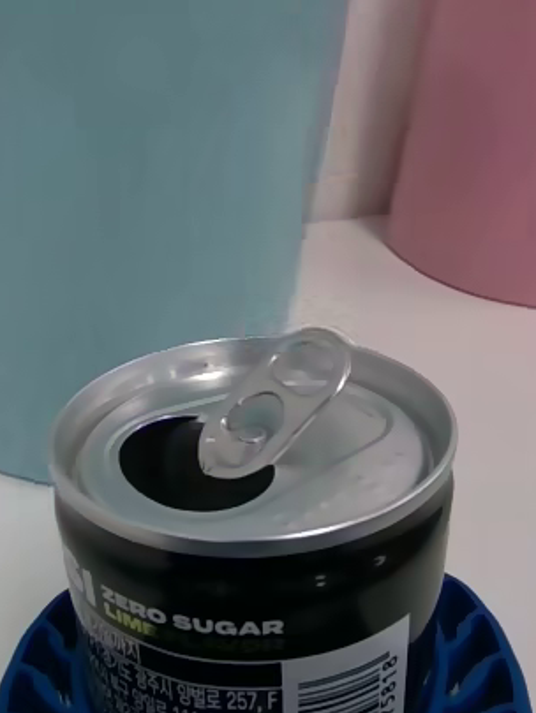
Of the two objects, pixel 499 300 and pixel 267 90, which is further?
pixel 499 300

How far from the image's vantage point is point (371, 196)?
49.3cm

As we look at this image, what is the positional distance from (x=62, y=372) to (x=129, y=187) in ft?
0.213

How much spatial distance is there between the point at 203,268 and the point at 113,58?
0.066 m

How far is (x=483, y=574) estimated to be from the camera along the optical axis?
9.14 inches

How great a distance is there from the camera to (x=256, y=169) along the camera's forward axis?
0.673ft

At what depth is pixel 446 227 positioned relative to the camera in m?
0.412

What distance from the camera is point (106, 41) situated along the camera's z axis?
0.165 metres

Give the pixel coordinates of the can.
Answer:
(256, 564)

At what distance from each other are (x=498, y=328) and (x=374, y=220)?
0.476ft

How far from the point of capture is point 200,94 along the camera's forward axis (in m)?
0.180

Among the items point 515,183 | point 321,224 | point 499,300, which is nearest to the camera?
point 515,183

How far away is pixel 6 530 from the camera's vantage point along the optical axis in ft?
0.743

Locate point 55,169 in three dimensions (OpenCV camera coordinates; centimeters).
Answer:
(-5.6, -4.9, 18.1)

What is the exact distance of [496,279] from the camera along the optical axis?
0.408m

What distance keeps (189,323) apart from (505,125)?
0.789 ft

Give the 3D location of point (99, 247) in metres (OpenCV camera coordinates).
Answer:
(-0.047, -0.031, 0.195)

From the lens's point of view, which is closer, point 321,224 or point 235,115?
point 235,115
